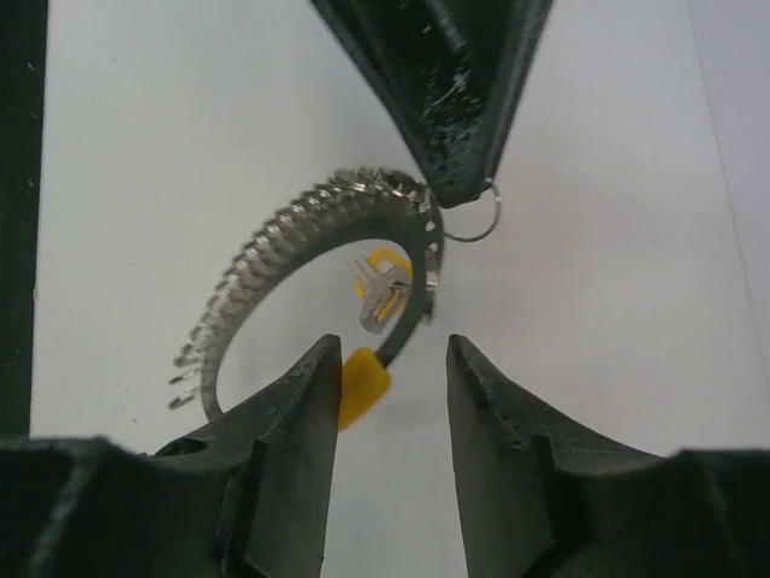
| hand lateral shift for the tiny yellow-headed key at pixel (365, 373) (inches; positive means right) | -0.3 |
